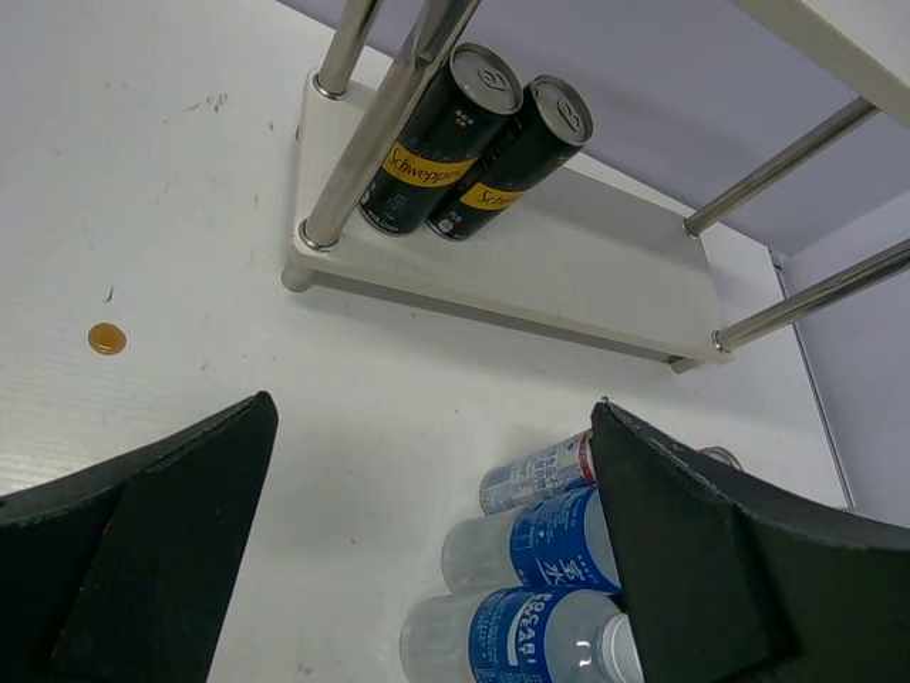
Input: Which way should I jog the tool to line it up with the bottle at (509, 633), left or right? Return JSON.
Output: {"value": "right"}
